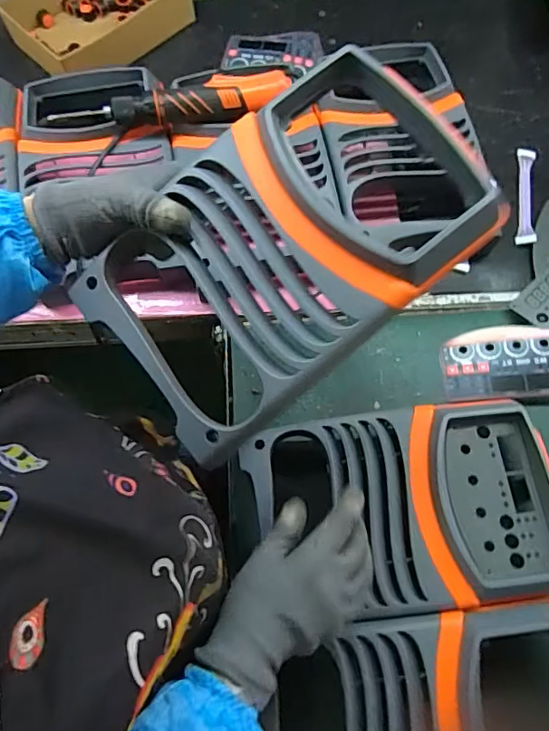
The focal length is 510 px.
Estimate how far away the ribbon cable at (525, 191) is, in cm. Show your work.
Edges: (526, 148), (525, 245)
Real span ~ 13.7 cm
Span in pixels = sqrt((526 - 525)**2 + (245 - 148)**2) = 97 px
Depth = focal length * real span / span in pixels = 510 * 13.7 / 97 = 72.0 cm
